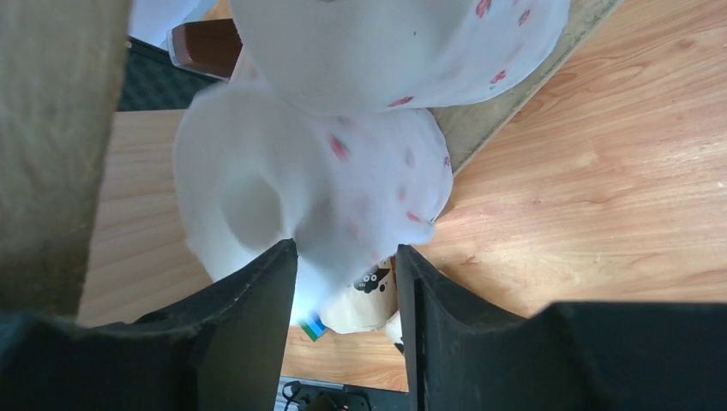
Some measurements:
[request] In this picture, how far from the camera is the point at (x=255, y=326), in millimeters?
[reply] 93 millimeters
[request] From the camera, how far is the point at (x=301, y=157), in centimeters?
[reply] 13.6 centimeters
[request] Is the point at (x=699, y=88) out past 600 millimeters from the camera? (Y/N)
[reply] N
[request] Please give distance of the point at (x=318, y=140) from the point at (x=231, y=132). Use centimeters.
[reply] 3.9 centimeters
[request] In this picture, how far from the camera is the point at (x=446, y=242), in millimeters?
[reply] 480 millimeters
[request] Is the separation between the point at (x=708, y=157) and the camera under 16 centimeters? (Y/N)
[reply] N
